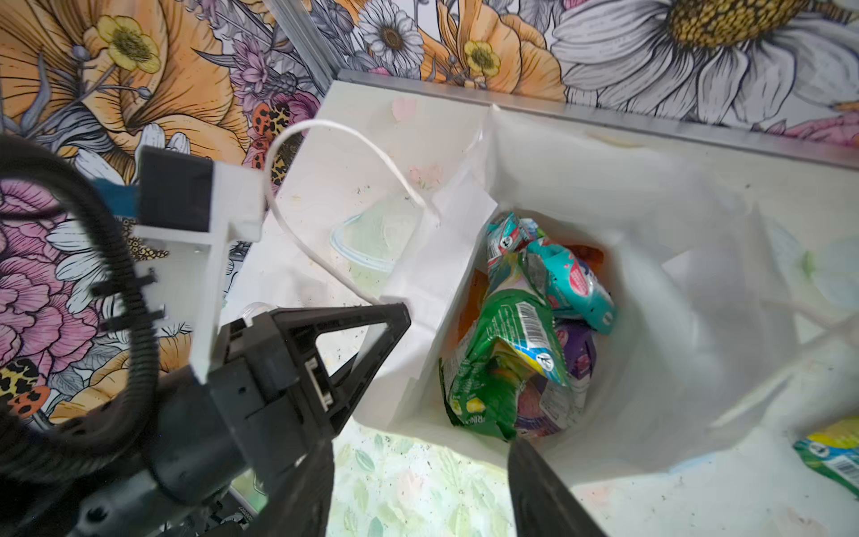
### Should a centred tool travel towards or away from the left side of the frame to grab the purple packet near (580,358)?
Away from

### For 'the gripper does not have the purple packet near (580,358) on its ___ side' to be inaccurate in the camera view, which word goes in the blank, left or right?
Right

